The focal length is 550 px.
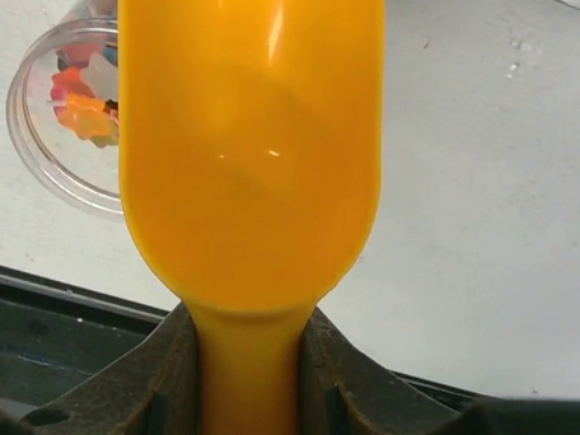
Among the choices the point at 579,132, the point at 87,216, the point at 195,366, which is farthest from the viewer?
the point at 87,216

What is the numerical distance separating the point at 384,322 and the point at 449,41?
0.190 meters

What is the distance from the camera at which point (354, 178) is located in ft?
0.402

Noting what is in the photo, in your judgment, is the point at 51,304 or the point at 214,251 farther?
the point at 51,304

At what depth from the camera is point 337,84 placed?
0.119m

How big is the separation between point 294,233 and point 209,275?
20 mm

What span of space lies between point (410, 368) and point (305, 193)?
0.311 meters

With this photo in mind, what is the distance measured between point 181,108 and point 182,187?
0.055ft

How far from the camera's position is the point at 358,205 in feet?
0.407

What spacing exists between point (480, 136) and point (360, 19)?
17.5 centimetres

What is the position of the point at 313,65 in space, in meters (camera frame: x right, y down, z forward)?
(0.005, -0.032, 0.117)

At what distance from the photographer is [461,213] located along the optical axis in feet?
0.997

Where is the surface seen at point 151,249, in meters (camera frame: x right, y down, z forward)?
(-0.031, 0.007, 0.121)

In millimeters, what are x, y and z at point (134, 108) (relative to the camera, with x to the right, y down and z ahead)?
(-34, -24, 119)

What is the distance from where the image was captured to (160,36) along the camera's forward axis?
11.5 cm

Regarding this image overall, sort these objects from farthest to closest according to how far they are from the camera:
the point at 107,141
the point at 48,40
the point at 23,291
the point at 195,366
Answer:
the point at 23,291, the point at 107,141, the point at 48,40, the point at 195,366

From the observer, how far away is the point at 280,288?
118 mm

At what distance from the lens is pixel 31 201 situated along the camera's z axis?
30.6 cm

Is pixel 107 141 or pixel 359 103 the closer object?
pixel 359 103

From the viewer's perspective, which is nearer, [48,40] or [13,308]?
[48,40]

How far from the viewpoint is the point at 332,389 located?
0.274ft

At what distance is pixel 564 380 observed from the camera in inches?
15.79

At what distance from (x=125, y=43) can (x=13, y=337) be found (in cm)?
34.4
